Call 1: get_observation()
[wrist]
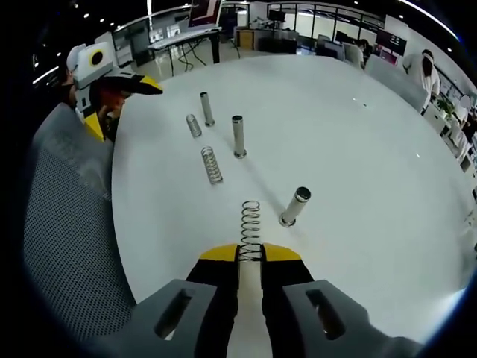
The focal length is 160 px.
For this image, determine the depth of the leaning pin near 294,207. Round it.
~12 centimeters
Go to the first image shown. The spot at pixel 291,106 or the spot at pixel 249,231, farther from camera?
the spot at pixel 291,106
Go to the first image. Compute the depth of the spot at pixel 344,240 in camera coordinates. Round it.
~14 centimeters
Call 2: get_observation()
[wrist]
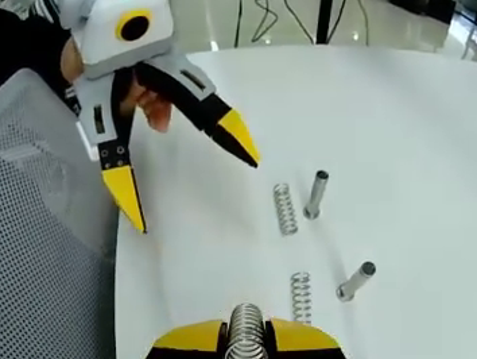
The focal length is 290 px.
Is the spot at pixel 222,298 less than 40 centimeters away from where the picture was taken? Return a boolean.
true
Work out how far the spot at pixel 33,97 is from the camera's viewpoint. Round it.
~22 centimeters
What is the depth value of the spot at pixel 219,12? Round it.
~266 centimeters
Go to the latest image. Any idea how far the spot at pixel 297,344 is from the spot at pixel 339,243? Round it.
~19 centimeters
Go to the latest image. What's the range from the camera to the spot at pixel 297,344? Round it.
~8 centimeters
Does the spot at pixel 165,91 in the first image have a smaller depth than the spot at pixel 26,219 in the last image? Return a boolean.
false
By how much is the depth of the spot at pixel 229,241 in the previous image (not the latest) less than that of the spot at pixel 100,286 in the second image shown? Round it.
10 centimeters
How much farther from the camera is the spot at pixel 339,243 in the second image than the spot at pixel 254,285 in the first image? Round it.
14 centimeters
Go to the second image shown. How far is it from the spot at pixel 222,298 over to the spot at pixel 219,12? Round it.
~307 centimeters
